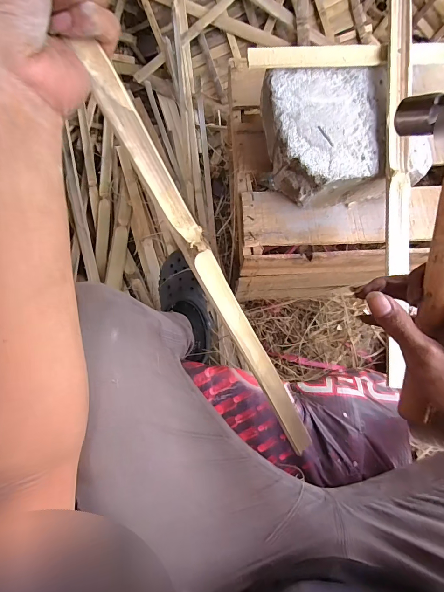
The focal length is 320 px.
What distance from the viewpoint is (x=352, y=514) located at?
37.3 cm

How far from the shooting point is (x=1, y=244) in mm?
169

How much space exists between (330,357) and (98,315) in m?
0.634

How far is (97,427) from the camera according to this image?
263mm

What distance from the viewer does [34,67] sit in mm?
157

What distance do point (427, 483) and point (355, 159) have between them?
0.416 m

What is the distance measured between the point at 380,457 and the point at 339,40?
0.978m

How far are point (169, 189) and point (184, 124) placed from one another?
705 mm

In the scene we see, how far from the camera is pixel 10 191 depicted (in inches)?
6.56

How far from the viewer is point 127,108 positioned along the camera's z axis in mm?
203

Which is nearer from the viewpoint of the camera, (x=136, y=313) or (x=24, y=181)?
(x=24, y=181)

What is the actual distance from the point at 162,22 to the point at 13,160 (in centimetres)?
95.8

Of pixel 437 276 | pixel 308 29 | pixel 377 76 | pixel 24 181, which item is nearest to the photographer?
pixel 24 181

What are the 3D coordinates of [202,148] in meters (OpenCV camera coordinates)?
(-0.049, -0.375, 0.810)

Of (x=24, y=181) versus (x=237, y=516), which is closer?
(x=24, y=181)

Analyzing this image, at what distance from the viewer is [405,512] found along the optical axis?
36.5 cm

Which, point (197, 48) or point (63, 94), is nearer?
point (63, 94)

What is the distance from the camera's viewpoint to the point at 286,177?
45.2 centimetres

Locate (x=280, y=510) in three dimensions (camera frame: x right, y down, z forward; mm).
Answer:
(66, 241, 358)

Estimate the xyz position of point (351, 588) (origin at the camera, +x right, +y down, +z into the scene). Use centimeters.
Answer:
(11.7, 26.3, 28.7)

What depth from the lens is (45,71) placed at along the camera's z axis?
161 millimetres

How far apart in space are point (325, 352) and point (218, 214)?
0.446m

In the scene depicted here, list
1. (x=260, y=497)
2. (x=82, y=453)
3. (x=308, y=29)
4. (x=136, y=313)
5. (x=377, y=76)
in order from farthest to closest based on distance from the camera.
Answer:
(x=308, y=29)
(x=377, y=76)
(x=260, y=497)
(x=136, y=313)
(x=82, y=453)
